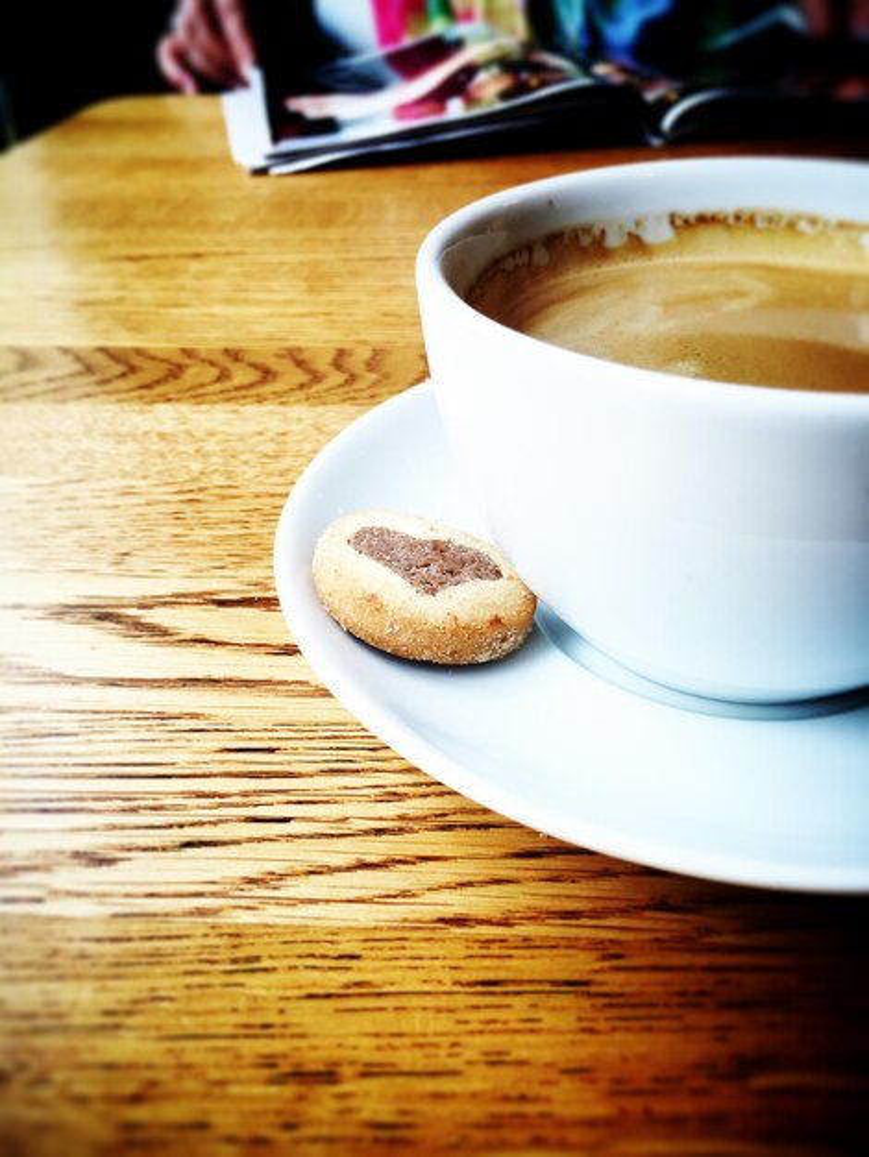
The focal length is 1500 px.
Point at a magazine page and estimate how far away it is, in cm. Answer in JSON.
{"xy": [416, 98], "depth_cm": 79.3}
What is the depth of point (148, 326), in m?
0.571
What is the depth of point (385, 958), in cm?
34.7
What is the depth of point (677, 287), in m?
0.473
